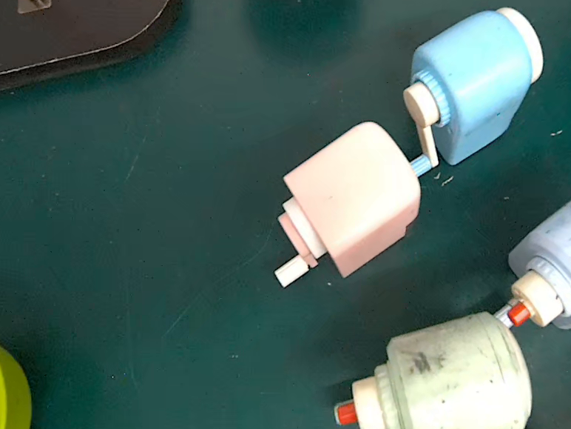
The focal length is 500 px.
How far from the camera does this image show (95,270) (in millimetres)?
366

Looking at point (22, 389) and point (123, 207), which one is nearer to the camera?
point (22, 389)

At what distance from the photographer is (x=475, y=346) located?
0.733ft

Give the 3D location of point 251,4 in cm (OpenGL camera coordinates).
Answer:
(-2.4, 15.8, -40.6)

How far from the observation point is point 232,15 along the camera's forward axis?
1.333ft

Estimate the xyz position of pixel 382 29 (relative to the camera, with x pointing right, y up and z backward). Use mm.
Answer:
(77, 136, -378)

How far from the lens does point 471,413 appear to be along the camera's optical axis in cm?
21.6

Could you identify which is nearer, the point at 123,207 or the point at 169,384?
the point at 169,384

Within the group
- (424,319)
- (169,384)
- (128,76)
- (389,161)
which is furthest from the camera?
(128,76)

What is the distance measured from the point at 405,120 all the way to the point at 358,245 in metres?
0.123

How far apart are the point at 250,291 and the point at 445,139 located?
0.159 metres

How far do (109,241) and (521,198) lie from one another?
28.6 cm

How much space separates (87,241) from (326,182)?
0.190 meters

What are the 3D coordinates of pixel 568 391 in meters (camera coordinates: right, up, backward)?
(0.174, -0.102, -0.284)

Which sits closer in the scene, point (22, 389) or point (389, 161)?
point (389, 161)

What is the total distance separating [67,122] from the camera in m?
0.404

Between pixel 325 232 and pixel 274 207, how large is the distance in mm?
94

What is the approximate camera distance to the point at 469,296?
1.021 feet

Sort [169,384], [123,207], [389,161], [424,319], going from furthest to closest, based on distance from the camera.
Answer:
[123,207] > [169,384] > [424,319] > [389,161]

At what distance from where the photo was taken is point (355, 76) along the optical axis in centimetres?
37.1

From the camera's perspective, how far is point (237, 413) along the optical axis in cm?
32.1

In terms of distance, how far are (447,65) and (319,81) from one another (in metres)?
0.124

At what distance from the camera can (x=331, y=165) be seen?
0.272m
